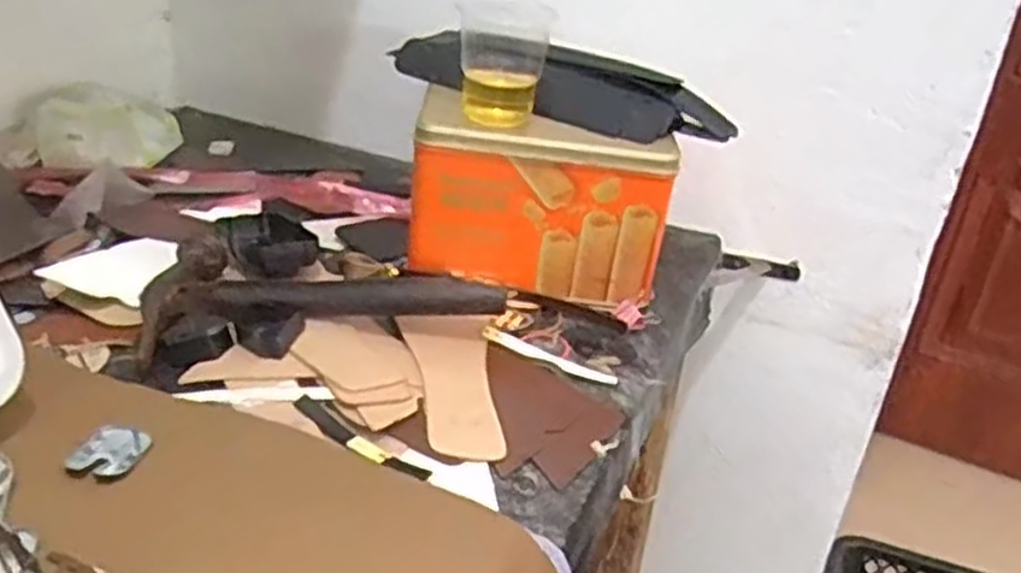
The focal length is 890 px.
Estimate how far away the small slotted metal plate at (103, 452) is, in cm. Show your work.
Edge pixels: (64, 468), (152, 439)
True span ≈ 4.5 cm
Span in pixels = √((152 - 64)² + (468 - 439)²) = 93 px
Depth = focal length · true span / span in pixels = 890 · 4.5 / 93 = 43.1 cm
